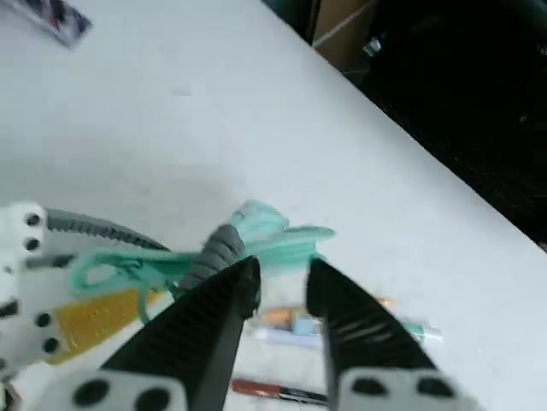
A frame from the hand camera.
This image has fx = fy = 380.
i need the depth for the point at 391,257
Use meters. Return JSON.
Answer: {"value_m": 0.440}
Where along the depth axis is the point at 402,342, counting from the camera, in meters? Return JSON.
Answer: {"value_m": 0.093}
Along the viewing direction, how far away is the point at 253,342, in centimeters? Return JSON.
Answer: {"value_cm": 37.0}
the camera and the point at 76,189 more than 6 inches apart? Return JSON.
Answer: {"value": true}
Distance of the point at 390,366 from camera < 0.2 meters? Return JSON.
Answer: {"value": true}
